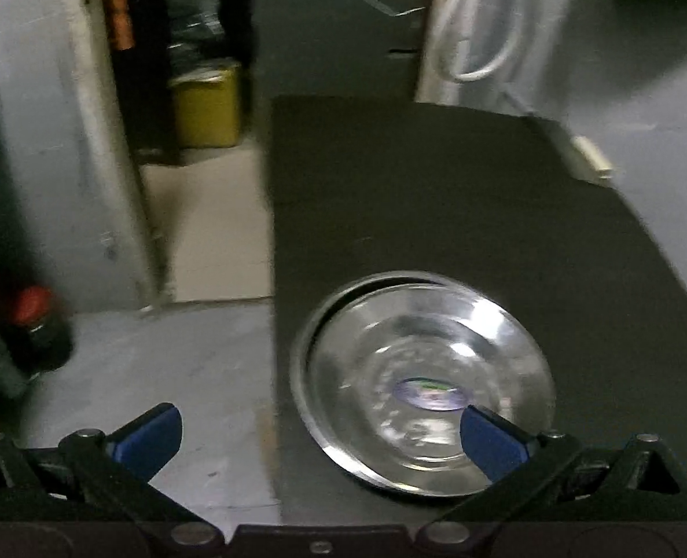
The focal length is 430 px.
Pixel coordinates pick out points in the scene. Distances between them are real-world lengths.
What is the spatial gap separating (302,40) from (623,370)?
110.4cm

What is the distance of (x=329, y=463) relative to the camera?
0.818 ft

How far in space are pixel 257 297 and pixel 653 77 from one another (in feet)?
3.70

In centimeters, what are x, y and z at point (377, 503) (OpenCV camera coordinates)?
(2.2, 13.5, 23.5)

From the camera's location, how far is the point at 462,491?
0.22 metres

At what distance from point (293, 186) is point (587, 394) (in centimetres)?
33.6

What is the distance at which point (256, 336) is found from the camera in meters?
1.18

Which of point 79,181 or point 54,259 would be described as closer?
point 79,181

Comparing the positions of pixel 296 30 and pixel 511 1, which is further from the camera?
pixel 296 30

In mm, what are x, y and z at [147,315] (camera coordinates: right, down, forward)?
(-581, 105, 1185)

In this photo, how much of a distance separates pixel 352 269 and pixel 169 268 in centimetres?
109.2

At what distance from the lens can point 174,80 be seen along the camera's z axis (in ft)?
4.74

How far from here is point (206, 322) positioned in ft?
3.91

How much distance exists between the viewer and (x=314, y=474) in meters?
0.24

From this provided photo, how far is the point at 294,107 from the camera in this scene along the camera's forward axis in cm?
55.0

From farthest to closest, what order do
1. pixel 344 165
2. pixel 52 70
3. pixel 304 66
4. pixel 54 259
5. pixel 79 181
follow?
1. pixel 304 66
2. pixel 54 259
3. pixel 79 181
4. pixel 52 70
5. pixel 344 165

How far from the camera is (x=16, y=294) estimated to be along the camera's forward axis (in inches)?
36.55

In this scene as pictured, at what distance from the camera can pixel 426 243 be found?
39.4cm

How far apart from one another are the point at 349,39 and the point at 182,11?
2.582 feet

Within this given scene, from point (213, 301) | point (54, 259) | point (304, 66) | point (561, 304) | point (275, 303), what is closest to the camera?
point (275, 303)

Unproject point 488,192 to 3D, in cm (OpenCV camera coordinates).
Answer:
(16.6, -9.9, 46.6)

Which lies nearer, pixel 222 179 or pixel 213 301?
pixel 213 301

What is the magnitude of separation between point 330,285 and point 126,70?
1471 millimetres
